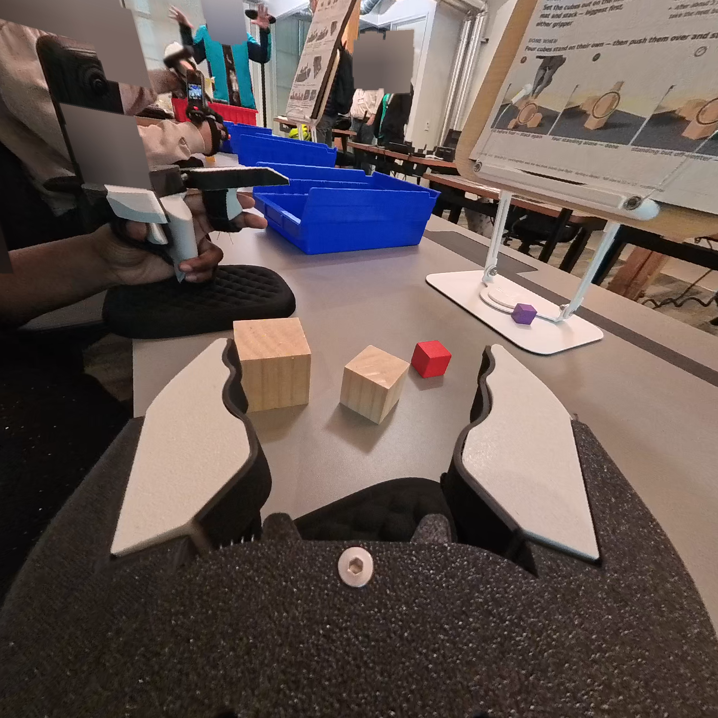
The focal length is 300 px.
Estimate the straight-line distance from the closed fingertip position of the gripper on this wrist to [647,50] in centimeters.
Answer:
40.3

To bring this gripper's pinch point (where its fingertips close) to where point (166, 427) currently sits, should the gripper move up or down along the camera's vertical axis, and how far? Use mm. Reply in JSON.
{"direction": "down", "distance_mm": 28}

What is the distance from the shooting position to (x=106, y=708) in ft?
0.119

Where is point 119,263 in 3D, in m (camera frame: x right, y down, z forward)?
(-0.228, -0.091, 0.287)

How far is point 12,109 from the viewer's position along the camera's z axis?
0.593 metres

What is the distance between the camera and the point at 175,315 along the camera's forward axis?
28.4 centimetres

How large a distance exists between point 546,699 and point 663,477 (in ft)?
0.967

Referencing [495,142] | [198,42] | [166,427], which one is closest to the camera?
[166,427]

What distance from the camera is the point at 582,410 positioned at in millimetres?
284

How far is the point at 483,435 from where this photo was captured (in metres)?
0.079

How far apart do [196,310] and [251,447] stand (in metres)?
0.266

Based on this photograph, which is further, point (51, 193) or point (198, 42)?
point (198, 42)

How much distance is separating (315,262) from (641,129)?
15.50 inches

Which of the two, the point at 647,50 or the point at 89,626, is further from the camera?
the point at 647,50

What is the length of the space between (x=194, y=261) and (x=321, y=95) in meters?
1.152

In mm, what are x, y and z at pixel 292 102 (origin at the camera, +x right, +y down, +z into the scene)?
(-274, -1060, 1245)

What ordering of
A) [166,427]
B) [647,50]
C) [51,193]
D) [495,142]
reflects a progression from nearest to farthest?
[166,427] < [647,50] < [495,142] < [51,193]

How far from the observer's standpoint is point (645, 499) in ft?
0.709

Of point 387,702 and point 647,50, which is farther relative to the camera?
point 647,50

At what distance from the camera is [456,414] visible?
0.844 ft

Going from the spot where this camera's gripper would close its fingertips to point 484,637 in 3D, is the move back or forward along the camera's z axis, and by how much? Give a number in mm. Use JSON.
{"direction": "back", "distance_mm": 101}

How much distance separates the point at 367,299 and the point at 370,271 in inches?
3.99

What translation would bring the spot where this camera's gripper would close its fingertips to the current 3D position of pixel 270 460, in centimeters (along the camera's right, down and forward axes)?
(-5.9, 7.7, 5.5)

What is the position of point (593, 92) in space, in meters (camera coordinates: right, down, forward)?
(0.240, -0.273, 0.309)

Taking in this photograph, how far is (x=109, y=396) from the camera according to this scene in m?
0.236

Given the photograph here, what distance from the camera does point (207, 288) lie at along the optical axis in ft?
1.086

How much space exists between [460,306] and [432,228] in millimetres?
433
